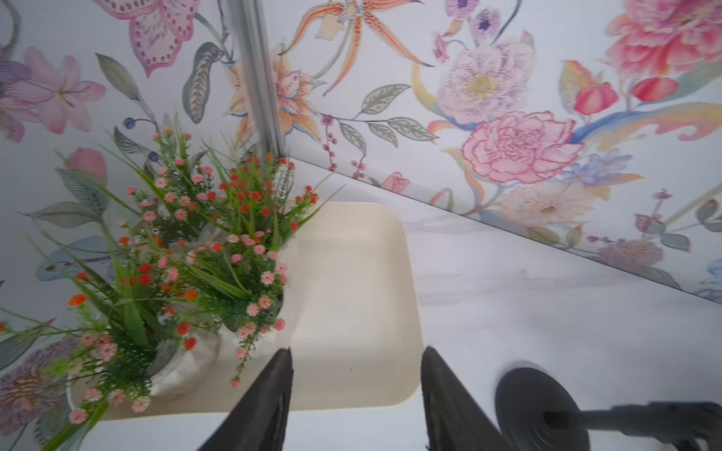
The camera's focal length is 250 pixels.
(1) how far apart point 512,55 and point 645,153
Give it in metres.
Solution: Around 0.230 metres.
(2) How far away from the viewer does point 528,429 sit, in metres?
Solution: Around 0.311 metres.
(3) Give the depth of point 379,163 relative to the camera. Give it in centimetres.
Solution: Around 50.6 centimetres.
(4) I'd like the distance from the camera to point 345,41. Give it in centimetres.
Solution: Around 36.7 centimetres.
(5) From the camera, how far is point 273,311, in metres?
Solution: Around 0.254 metres.
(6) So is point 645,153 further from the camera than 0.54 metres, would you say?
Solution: Nope.
